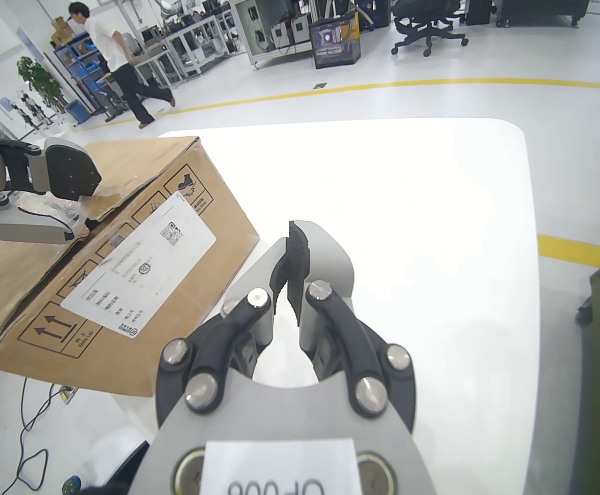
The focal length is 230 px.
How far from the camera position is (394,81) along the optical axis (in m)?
1.824

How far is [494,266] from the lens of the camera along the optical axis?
8.55 inches

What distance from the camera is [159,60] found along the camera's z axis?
13.531ft

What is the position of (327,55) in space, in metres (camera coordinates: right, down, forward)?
(0.449, -2.100, 2.385)

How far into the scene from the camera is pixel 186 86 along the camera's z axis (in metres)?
3.900

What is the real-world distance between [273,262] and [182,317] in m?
0.195

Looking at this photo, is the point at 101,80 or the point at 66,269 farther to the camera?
the point at 101,80

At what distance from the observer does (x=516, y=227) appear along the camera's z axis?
0.232m

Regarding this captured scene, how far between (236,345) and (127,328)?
191mm

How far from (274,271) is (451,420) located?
0.193 metres

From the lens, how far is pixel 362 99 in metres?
1.794

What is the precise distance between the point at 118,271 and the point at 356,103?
209.1cm

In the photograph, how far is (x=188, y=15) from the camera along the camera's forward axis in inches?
151.97

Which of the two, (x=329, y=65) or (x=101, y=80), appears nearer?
(x=329, y=65)

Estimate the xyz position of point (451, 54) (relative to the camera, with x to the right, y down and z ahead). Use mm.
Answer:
(1527, -1758, 1869)

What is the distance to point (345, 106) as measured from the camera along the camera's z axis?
1805mm

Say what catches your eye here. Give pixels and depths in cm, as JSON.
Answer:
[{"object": "white sticker", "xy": [139, 275], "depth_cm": 20.4}]

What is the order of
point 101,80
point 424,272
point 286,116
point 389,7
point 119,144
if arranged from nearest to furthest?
1. point 424,272
2. point 119,144
3. point 286,116
4. point 389,7
5. point 101,80
